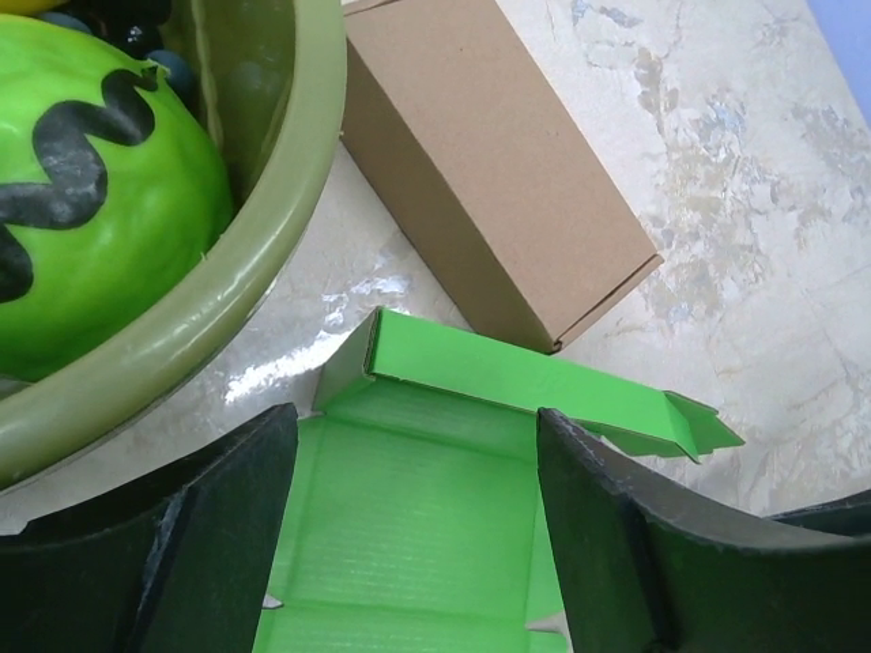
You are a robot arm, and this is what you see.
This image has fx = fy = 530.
> Find the left/right offset of the box near (460, 135) relative to the tips of the gripper. I need it in cm.
right by 1.7
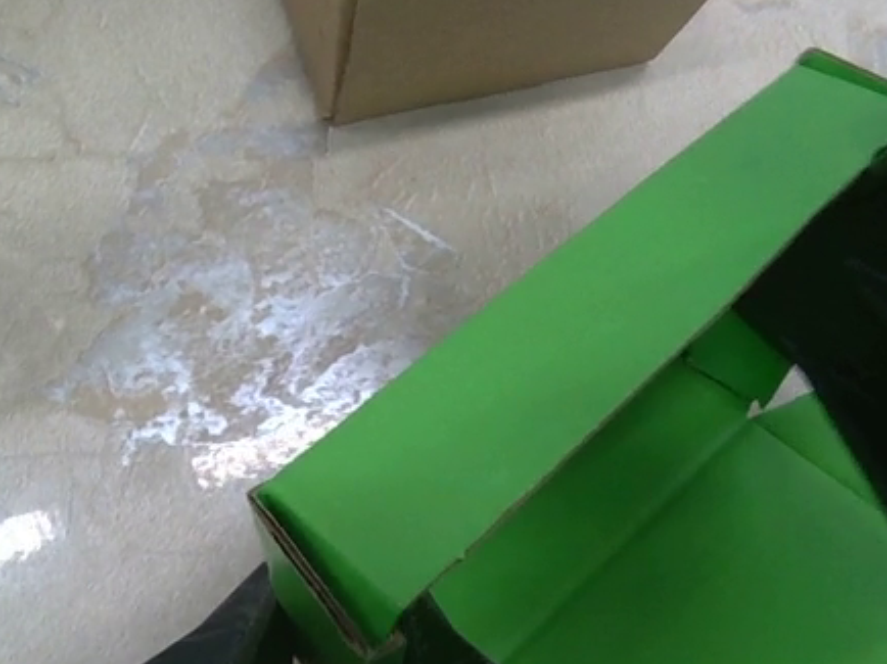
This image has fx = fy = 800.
> Find the left/right offset of the box near (399, 31) relative to the tips of the gripper. I need it in cm.
right by 1.2
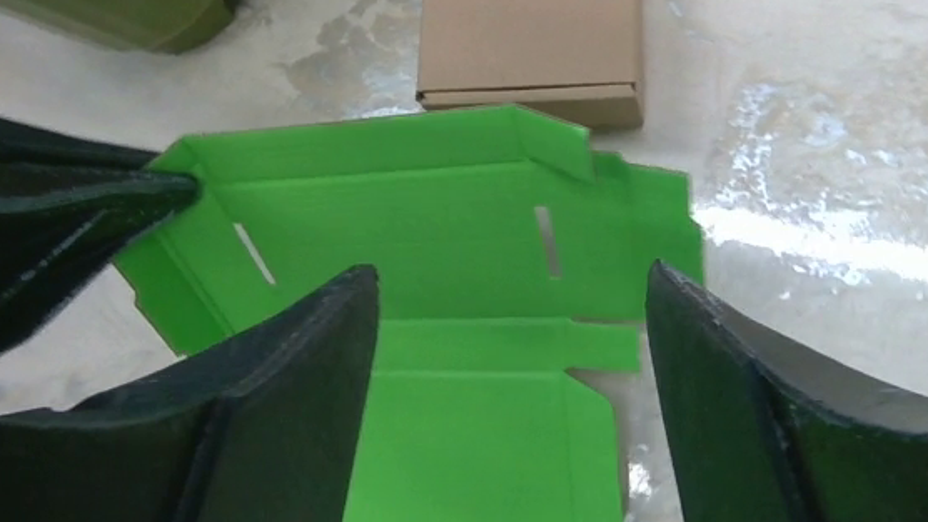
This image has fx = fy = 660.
> Find the left/right offset of the box near (533, 19) relative to the tips of the gripper. I need it in cm.
right by 0.8
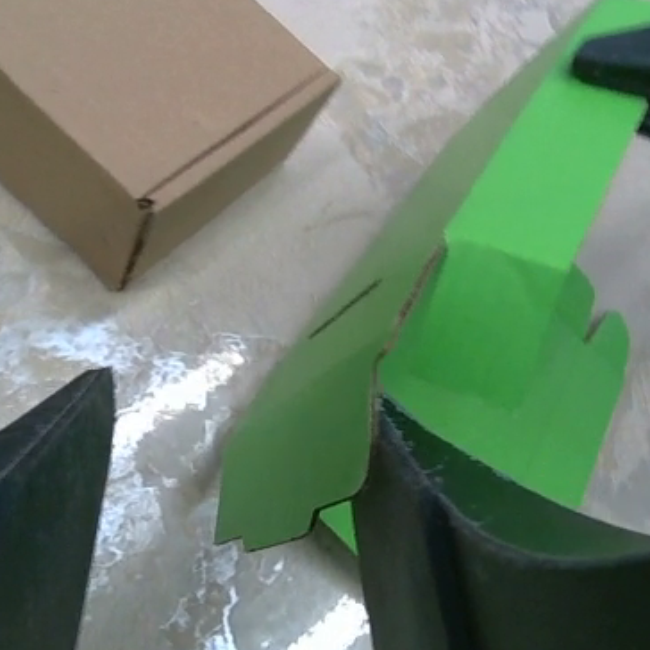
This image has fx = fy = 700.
> Find the left/right offset of the box near (106, 72) relative to the tips of the gripper. I need it in cm.
left by 3.8
